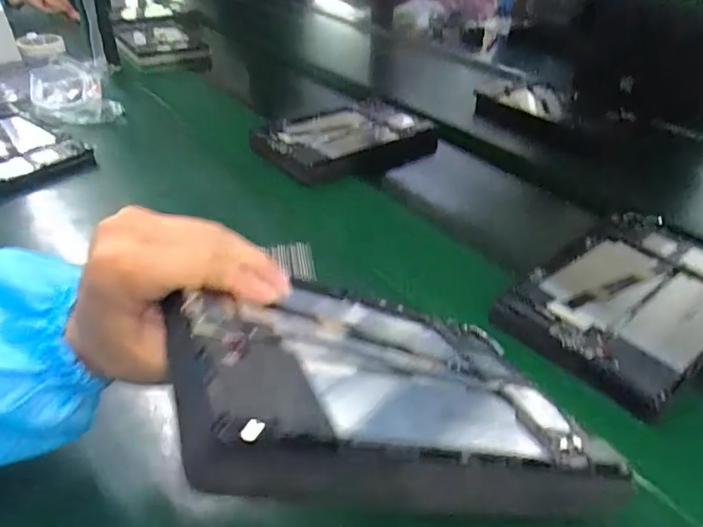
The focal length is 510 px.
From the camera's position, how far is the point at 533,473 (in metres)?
0.23

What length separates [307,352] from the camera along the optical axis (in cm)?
25.2

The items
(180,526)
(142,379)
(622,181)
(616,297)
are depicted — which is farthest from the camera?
(622,181)

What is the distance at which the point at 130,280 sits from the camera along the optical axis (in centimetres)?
22.1

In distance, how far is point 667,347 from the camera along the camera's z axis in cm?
40.8

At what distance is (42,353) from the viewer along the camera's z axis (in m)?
0.25

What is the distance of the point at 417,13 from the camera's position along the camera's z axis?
149.5 cm

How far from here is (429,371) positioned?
283mm

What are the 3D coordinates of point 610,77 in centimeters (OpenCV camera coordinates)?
(48.3, -34.7, 93.8)

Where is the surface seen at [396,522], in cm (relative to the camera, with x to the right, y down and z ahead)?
(2.8, 16.3, 31.9)

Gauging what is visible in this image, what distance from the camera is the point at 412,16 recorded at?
4.912ft

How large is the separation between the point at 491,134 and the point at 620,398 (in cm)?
52.4

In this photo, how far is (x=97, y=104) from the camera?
833mm

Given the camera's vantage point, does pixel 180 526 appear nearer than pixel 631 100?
Yes

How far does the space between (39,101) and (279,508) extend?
79.5 centimetres

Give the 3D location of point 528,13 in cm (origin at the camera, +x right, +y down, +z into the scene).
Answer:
(49.0, -69.0, 139.6)

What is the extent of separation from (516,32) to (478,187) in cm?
91.0

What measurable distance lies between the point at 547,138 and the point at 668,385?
1.746 ft

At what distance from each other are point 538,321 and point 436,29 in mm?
1243

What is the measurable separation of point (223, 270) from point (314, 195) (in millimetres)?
506

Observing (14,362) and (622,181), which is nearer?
(14,362)

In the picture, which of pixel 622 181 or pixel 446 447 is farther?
pixel 622 181

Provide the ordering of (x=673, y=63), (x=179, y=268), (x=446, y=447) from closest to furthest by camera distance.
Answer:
(x=446, y=447), (x=179, y=268), (x=673, y=63)
